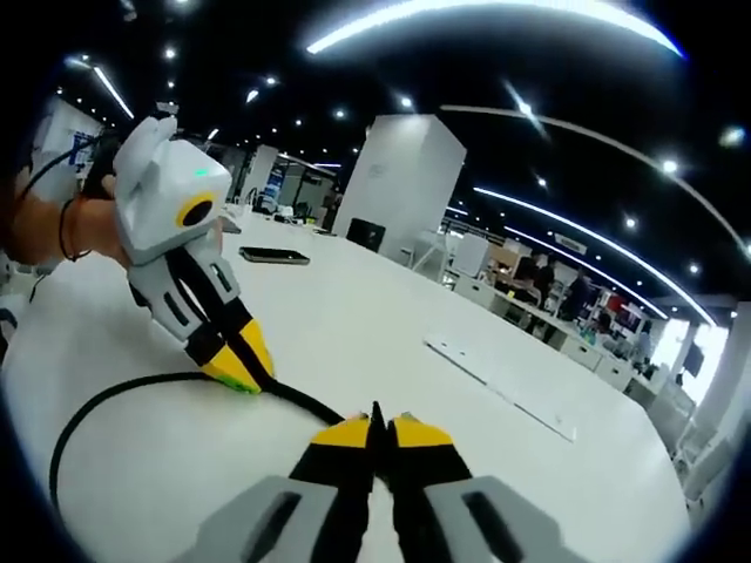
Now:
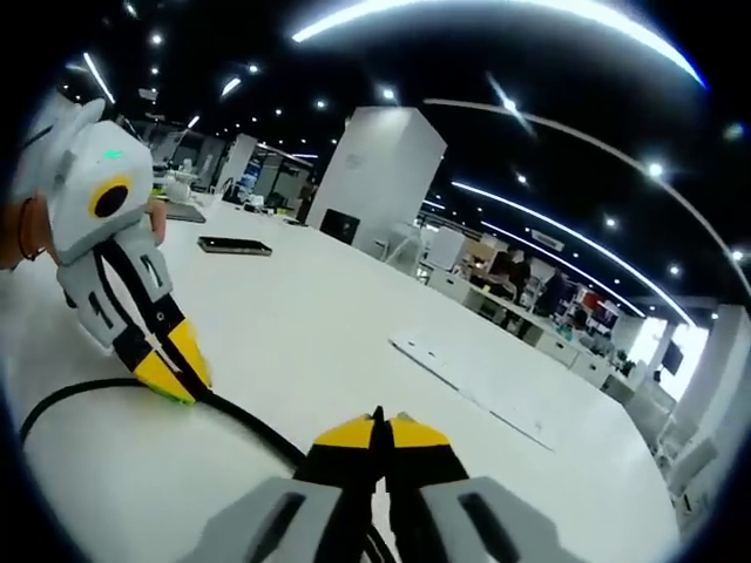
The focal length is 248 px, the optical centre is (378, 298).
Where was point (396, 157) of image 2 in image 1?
[417, 165]
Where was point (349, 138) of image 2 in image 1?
[370, 147]
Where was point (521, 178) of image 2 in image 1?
[541, 182]
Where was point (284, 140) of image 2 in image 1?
[305, 150]
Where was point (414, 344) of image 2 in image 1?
[447, 345]
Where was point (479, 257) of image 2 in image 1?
[503, 263]
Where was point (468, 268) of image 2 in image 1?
[493, 273]
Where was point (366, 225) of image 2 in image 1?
[392, 234]
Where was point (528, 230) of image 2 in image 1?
[551, 234]
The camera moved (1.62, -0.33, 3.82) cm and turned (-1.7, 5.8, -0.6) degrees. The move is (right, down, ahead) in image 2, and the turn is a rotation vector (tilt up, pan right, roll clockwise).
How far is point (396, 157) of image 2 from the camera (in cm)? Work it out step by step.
Same point in image 1: (417, 165)
Lens distortion: too large to triangulate
Depth ≈ 251.9 cm
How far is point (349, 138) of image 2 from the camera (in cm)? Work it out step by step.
Same point in image 1: (370, 147)
Lens distortion: too large to triangulate
Depth ≈ 281.1 cm
